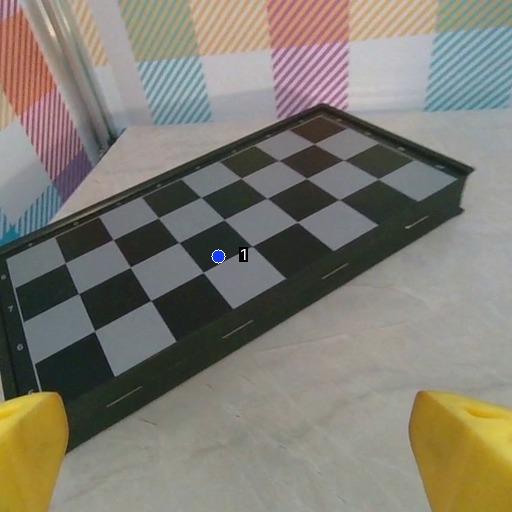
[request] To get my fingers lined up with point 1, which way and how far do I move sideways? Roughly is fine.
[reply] 1 centimeter left
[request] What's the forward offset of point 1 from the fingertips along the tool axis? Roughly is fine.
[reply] 20 centimeters
